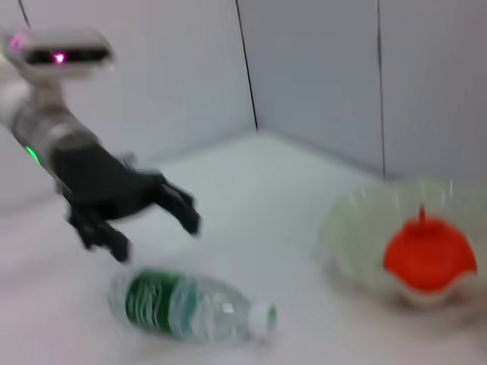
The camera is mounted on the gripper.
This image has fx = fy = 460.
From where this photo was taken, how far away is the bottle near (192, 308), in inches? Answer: 17.7 inches
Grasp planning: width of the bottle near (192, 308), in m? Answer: 0.062 metres
